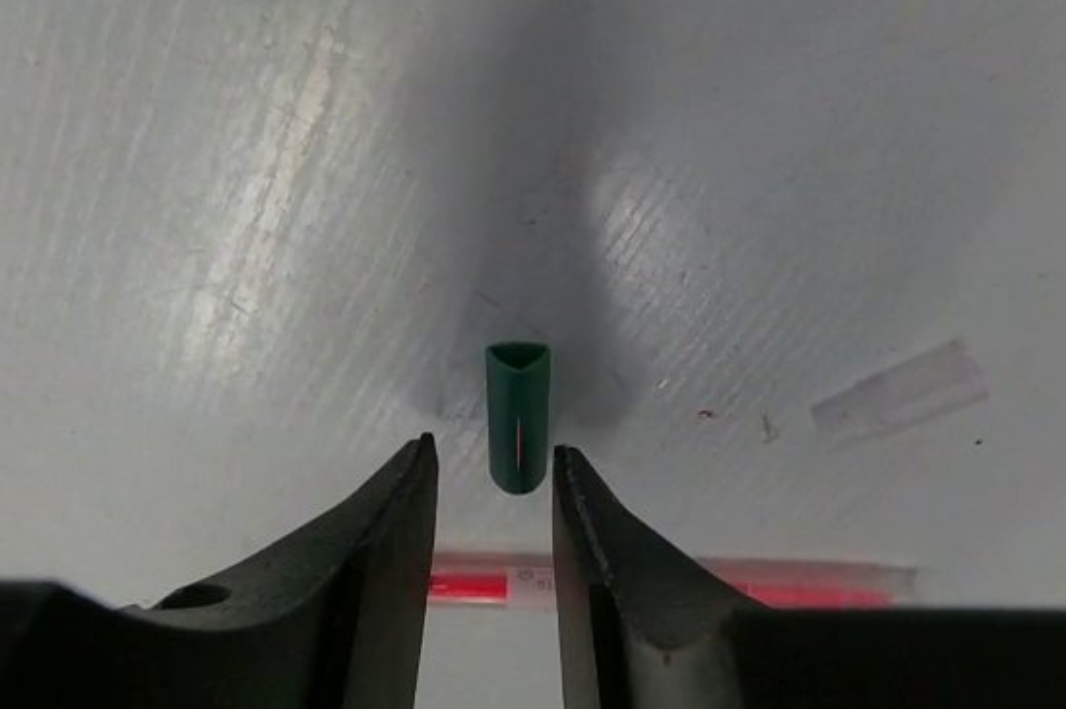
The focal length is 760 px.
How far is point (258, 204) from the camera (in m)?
0.139
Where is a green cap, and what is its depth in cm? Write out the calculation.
Location: (516, 415)
Endpoints: (487, 418), (547, 418)
Span in the image = 547 − 487 = 60 px
Real span ≈ 1.2 cm
Distance from the camera = focal length × real span ÷ span in the image = 760 × 1.2 ÷ 60 = 15.2 cm
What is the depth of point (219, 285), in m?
0.146
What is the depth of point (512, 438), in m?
0.156
